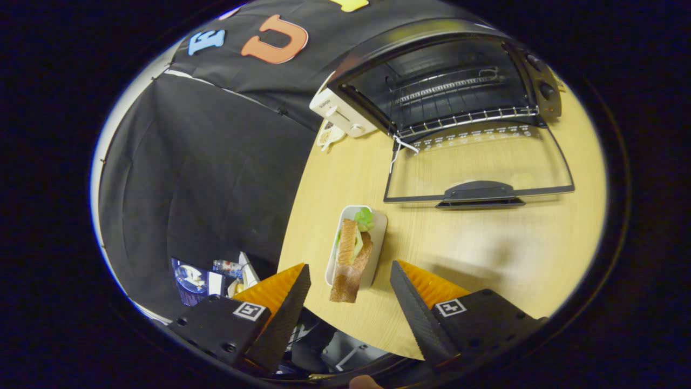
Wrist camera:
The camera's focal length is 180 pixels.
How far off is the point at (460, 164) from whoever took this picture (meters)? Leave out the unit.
0.227
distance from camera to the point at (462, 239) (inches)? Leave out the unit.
7.2
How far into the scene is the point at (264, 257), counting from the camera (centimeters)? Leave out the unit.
93.0
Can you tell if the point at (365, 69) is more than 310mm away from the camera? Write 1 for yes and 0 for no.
0
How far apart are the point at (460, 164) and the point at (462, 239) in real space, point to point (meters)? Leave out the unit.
0.130
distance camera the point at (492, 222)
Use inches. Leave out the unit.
6.4
